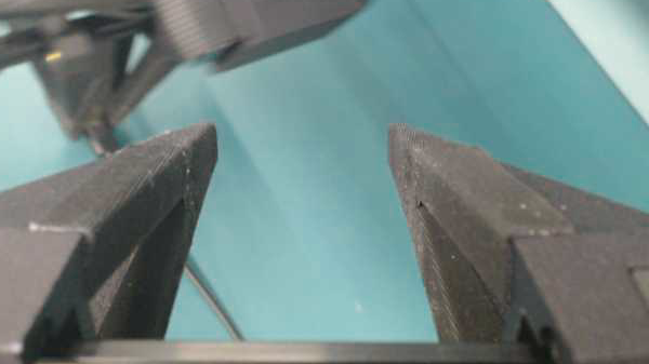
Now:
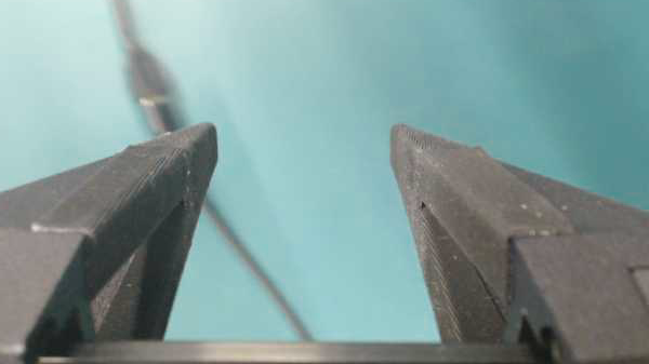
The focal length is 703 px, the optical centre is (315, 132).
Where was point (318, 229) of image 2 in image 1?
[222, 240]
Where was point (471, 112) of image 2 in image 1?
[355, 116]
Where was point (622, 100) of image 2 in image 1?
[485, 98]
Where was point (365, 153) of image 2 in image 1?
[260, 162]
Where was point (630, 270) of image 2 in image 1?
on the gripper
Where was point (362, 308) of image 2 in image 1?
[271, 312]
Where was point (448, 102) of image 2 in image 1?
[333, 107]
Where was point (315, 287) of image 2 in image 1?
[224, 297]
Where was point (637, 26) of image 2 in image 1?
[492, 29]
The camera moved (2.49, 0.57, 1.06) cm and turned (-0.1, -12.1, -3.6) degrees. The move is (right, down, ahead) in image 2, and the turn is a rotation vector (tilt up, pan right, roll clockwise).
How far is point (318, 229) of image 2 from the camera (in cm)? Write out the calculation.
Match in image 1: (222, 240)
Lens distortion: small
Corrected for the turn = (222, 240) rotated by (0.1, 12.1, 3.6) degrees = (365, 237)
Shift in x = 365 - 318 = 47 px
Pixels from centre = 365 - 315 = 50 px
Depth = (focal length * move right - pixels from centre * move ahead) / shift = (703 * 2.49 - 50 * 1.06) / 47 = (1750.47 - 53) / 47 = 1697.47 / 47 = 36.1 cm
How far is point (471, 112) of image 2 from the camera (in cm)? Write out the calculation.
Match in image 1: (355, 116)
Lens distortion: small
Corrected for the turn = (355, 116) rotated by (0.1, 12.1, 3.6) degrees = (509, 122)
Shift in x = 509 - 471 = 38 px
Pixels from centre = 509 - 315 = 194 px
Depth = (focal length * move right - pixels from centre * move ahead) / shift = (703 * 2.49 - 194 * 1.06) / 38 = (1750.47 - 205.64) / 38 = 1544.83 / 38 = 40.7 cm
